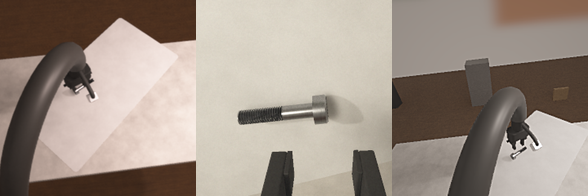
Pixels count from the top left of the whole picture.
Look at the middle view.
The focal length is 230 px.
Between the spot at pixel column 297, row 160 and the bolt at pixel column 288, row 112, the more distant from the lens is the spot at pixel column 297, row 160.
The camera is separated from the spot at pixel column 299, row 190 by 33.5cm.
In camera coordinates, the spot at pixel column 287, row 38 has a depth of 21.9cm.
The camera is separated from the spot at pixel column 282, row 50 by 22.7cm.
